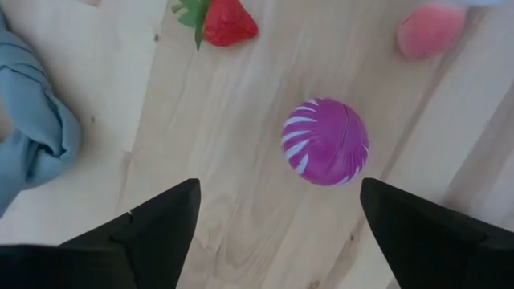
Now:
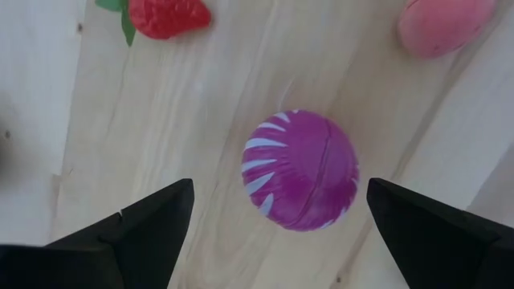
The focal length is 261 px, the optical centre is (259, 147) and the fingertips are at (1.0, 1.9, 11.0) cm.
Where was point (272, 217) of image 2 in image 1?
[305, 175]
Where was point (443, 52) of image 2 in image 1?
[430, 57]
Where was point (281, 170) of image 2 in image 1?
[313, 138]
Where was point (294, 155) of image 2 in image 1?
[322, 128]
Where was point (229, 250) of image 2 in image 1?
[264, 212]
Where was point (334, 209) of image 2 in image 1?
[351, 168]
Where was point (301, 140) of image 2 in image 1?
[327, 118]
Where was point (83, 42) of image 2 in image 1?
[158, 49]
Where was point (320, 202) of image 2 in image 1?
[340, 162]
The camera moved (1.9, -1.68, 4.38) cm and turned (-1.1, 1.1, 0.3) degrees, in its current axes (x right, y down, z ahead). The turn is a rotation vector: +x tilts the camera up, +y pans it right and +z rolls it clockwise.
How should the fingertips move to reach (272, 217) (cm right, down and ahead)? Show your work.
Match in image 1: (305, 175)
Lens distortion: small
With the camera's turn undone = (305, 175) rotated by (1.1, -1.1, -0.3) degrees = (300, 170)
Shift in y = 170 - 217 = -47 px
Pixels from centre = 170 - 147 = 23 px
Depth = (focal length × move down - pixels from centre × move ahead) / shift = (261 × (-1.68) - 23 × 4.38) / (-47) = (-438.48 - 100.74) / (-47) = -539.22 / (-47) = 11.5 cm
Right of the camera = (x - centre x) × depth / focal length = (272 - 259) × 11.5 / 261 = 0.6 cm
Down from the camera = (y - centre y) × depth / focal length = (217 - 147) × 11.5 / 261 = 3.1 cm
Offset = (right, down, depth) - fingertips = (0.6, 3.1, 11.5) - (1.0, 1.9, 11.0) = (-0.4, 1.2, 0.5) cm
Would closing now pinch that exact spot? maybe
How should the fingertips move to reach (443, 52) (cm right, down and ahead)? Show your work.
Match in image 1: (430, 57)
Lens distortion: small
With the camera's turn undone = (430, 57) rotated by (1.1, -1.1, -0.3) degrees = (424, 52)
Shift in x = 424 - 443 = -19 px
Pixels from centre = 424 - 259 = 165 px
Depth = (focal length × move right - pixels from centre × move ahead) / shift = (261 × 1.9 - 165 × 4.38) / (-19) = (495.9 - 722.7) / (-19) = -226.8 / (-19) = 11.9 cm
Right of the camera = (x - centre x) × depth / focal length = (443 - 259) × 11.9 / 261 = 8.4 cm
Down from the camera = (y - centre y) × depth / focal length = (52 - 147) × 11.9 / 261 = -4.3 cm
Offset = (right, down, depth) - fingertips = (8.4, -4.3, 11.9) - (1.0, 1.9, 11.0) = (7.4, -6.2, 0.9) cm
Would closing now pinch that exact spot? no
